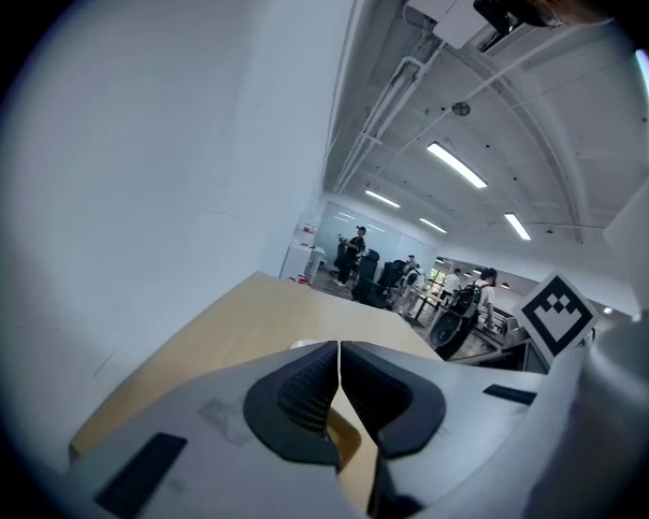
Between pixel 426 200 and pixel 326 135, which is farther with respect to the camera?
pixel 426 200

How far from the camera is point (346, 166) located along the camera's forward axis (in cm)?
302.4

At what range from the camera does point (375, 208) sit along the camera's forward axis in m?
4.596

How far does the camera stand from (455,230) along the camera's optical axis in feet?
14.618

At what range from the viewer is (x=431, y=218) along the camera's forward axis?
445.3 cm

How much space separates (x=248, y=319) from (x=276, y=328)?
0.094m

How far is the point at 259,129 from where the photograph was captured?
14.62 inches

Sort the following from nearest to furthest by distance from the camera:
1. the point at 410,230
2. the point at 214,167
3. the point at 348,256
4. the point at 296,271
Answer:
the point at 214,167 → the point at 296,271 → the point at 348,256 → the point at 410,230

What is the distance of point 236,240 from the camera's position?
0.540 metres

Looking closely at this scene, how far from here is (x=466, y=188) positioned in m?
2.843

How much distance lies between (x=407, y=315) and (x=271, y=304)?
3601 mm

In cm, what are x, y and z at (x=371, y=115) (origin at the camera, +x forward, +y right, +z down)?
(150.6, 52.5, -170.8)

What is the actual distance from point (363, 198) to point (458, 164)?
304.8cm

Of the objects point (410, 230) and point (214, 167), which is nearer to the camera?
point (214, 167)

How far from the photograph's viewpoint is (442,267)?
4.449 m

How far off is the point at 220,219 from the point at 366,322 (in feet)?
2.433

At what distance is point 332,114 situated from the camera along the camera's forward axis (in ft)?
3.742

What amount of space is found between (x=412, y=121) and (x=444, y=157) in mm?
981

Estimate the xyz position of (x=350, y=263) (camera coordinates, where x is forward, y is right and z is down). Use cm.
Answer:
(389.3, 63.8, 10.4)

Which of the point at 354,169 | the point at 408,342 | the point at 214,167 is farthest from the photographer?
the point at 354,169

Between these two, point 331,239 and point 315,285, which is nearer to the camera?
point 315,285

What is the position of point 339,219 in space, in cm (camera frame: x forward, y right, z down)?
(476.1, 42.8, -119.3)

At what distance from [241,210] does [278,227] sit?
0.644 m
